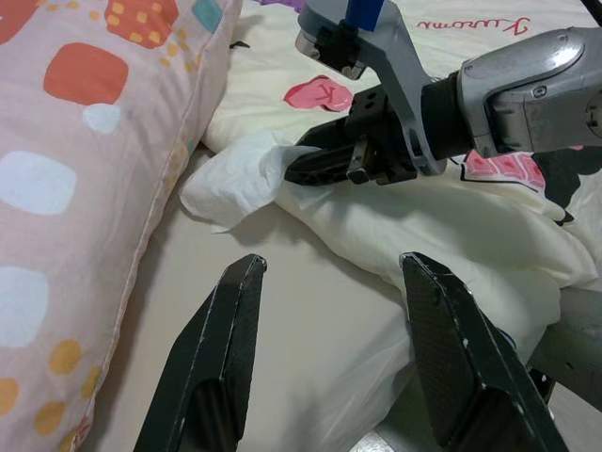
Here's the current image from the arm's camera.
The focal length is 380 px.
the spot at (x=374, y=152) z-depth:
10 inches.
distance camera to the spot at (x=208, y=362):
3 inches.
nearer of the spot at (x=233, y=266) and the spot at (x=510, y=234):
The spot at (x=233, y=266).
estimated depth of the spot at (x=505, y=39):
21 inches.
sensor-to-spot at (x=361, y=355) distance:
11 inches.
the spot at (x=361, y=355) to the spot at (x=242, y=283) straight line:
9 inches.
